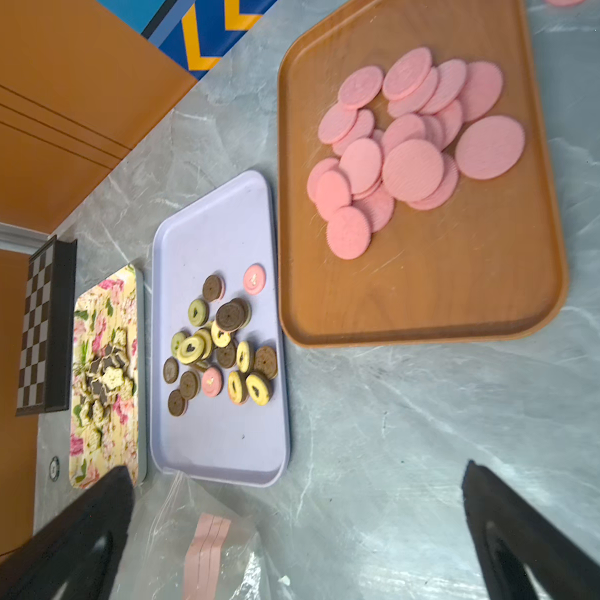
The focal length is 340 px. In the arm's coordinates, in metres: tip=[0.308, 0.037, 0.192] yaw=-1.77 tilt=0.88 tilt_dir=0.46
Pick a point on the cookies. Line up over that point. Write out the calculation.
Cookies: pixel (228, 317)
Where the gripper would land: (453, 411)
Error right in the image ≈ -0.211 m
Error up in the image ≈ 0.075 m
Image right, in the arm's axes = (cos(yaw), sin(yaw)) = (cos(-1.77), sin(-1.77)) = (-0.198, -0.980)
Image up, in the arm's axes = (-sin(yaw), cos(yaw)) = (0.980, -0.198)
Move = error right × image right + error up × image up = -0.211 × (-0.198, -0.980) + 0.075 × (0.980, -0.198) = (0.115, 0.192) m
Target = tip + move = (0.308, 0.037) + (0.115, 0.192) = (0.423, 0.229) m
Length of the move = √(0.115² + 0.192²) = 0.224 m
Already lined up (within 0.02 m)? 0.224 ≥ 0.02, so no
